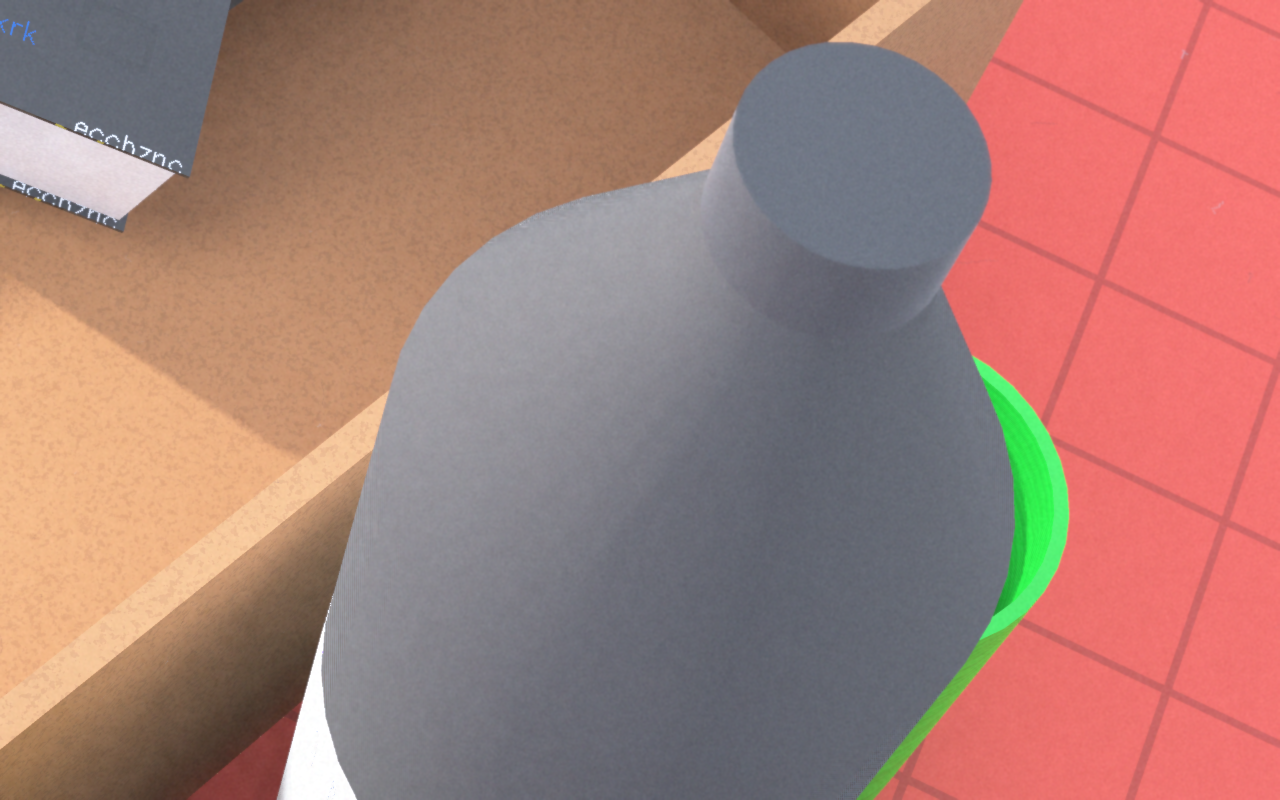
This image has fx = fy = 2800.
Prompt: i need the depth for the bottle at (683,477)
Response: 336 millimetres.

Prompt: Tell me which of the spot at (286,781) and the spot at (309,654) sits nearer to the lens.
Response: The spot at (286,781).

Prompt: Which of the spot at (101,392) and the spot at (748,609) is at the front, depth-wise?
Response: The spot at (748,609).

Prompt: Which is closer to the camera if you compare the spot at (1263,477) and the spot at (212,734)?
Response: The spot at (212,734).

Prompt: What's the camera's distance to the spot at (352,375)?
Response: 636 millimetres.

